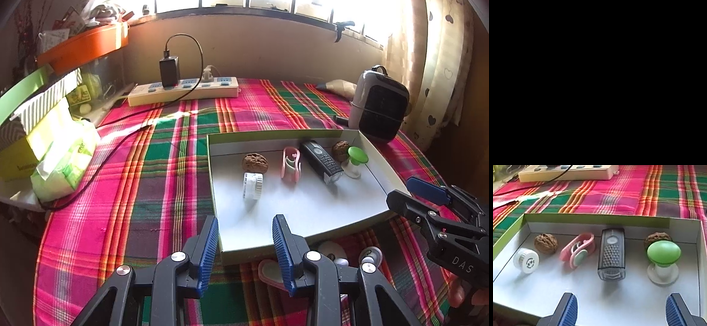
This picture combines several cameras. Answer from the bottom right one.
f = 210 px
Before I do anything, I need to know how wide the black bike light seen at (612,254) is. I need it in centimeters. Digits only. 2.7
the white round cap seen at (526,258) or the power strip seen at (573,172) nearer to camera white round cap
